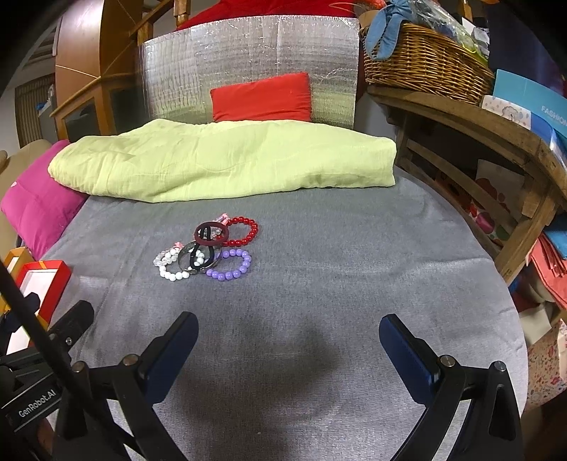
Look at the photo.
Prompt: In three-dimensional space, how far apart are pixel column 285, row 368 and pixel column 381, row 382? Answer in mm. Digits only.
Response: 92

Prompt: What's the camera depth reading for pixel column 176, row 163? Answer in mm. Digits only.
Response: 377

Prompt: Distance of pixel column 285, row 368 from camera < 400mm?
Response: yes

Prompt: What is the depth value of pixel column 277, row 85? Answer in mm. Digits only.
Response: 688

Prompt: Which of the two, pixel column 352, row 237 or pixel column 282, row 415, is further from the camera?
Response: pixel column 352, row 237

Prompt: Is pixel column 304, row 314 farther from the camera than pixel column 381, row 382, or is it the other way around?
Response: pixel column 304, row 314

